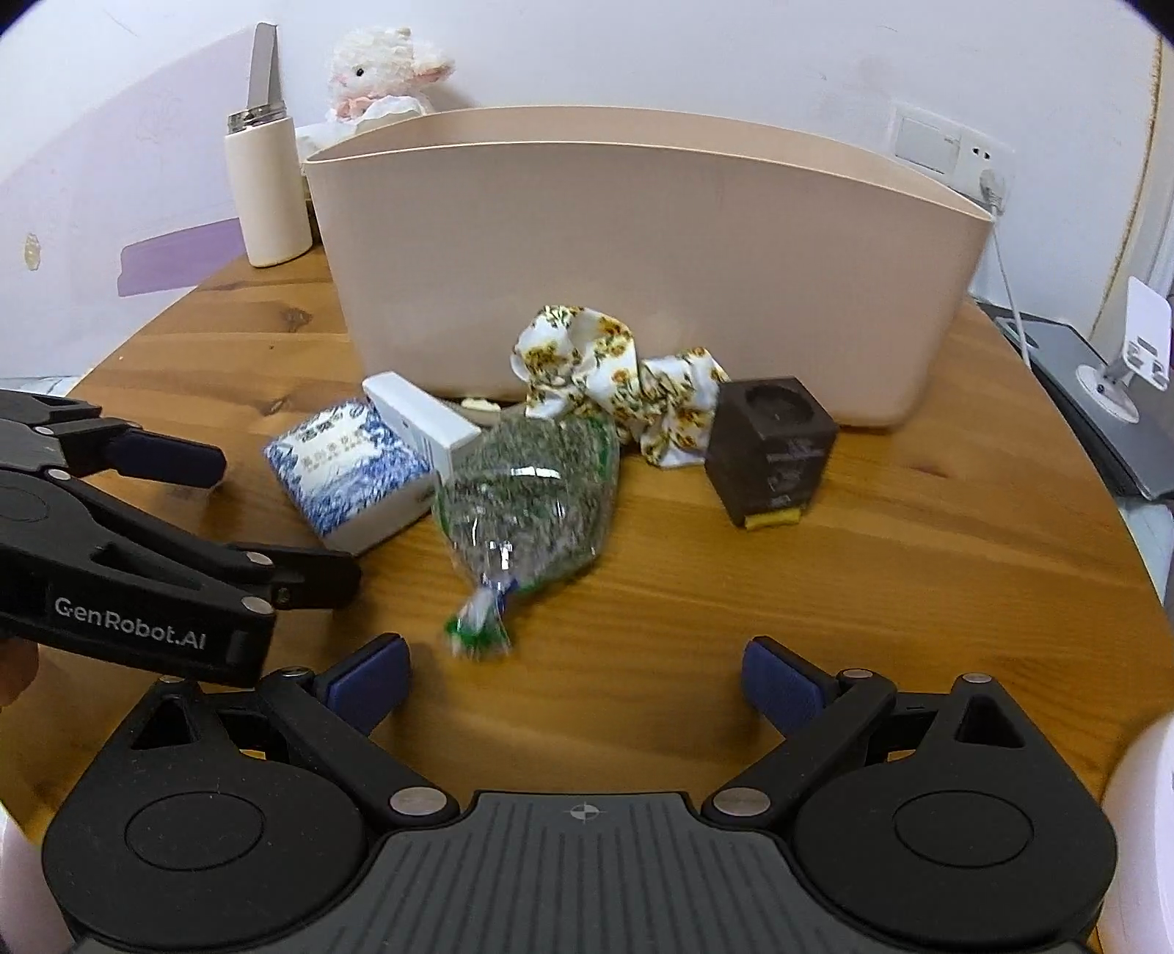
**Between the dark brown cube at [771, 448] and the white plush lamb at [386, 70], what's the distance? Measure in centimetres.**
57.0 centimetres.

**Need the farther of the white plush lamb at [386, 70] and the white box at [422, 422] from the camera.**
The white plush lamb.

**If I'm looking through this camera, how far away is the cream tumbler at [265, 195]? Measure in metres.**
0.351 metres.

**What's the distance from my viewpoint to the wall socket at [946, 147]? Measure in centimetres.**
41.3 centimetres.

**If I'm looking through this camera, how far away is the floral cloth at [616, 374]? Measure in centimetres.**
18.0 centimetres.

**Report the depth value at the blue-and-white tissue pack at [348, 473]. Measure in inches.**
6.9 inches.

